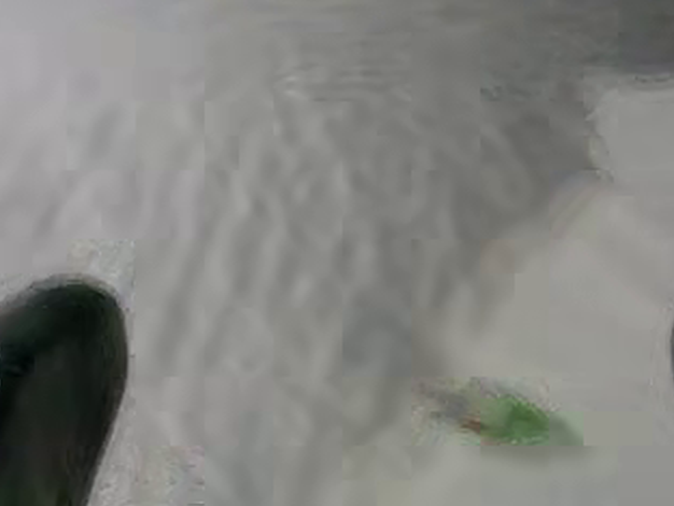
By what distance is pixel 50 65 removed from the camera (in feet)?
2.91

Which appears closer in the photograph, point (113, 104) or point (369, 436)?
point (369, 436)

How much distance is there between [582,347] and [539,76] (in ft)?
1.99

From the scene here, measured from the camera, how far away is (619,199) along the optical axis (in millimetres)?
516

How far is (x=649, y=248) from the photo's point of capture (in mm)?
464

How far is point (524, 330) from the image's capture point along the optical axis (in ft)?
1.43

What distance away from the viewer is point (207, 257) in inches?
25.93

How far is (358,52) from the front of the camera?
96.8 cm

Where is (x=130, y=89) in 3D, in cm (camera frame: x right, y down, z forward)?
(-20.1, -15.9, 86.0)

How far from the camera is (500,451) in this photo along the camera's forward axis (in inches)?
14.45

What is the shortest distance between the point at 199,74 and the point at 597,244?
0.53 metres

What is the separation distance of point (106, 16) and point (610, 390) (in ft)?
2.57

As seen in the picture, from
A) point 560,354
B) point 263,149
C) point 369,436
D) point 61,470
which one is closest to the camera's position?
point 61,470

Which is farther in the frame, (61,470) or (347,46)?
(347,46)

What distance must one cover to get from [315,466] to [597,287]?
7.58 inches

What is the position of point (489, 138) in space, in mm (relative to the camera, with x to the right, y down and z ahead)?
(147, -109, 842)

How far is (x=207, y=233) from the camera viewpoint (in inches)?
26.90

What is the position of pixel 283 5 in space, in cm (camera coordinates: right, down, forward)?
(-6.4, -29.7, 105.9)

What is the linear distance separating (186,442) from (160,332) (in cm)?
9.8

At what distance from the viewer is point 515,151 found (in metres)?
0.83

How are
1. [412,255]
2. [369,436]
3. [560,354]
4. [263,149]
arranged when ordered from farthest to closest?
1. [263,149]
2. [412,255]
3. [369,436]
4. [560,354]

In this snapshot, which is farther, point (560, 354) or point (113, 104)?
point (113, 104)

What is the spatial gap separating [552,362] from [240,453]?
202 millimetres
